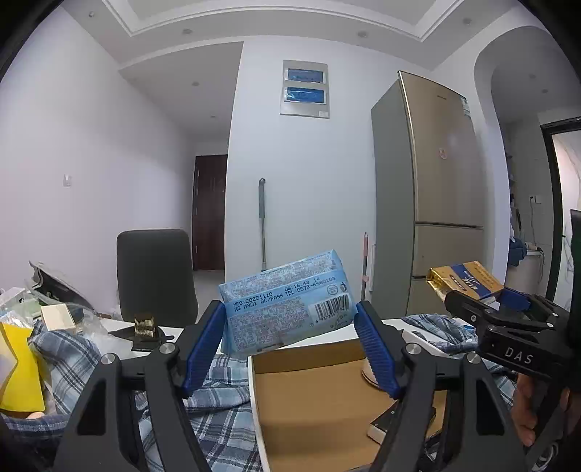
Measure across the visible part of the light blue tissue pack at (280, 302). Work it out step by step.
Real size ~ 4.4 cm
Edges: (270, 269), (293, 343)
Size in pixels = sqrt((293 - 270)**2 + (343 - 269)**2) = 77 px
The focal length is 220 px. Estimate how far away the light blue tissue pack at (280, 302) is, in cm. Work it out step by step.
Depth = focal length * real size / size in pixels = 220 * 4.4 / 77 = 12.6 cm
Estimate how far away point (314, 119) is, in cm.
128.9
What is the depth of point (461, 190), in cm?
86.6
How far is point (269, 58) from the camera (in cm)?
121.4
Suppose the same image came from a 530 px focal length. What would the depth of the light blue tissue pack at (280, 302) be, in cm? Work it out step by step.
Depth = focal length * real size / size in pixels = 530 * 4.4 / 77 = 30.3 cm
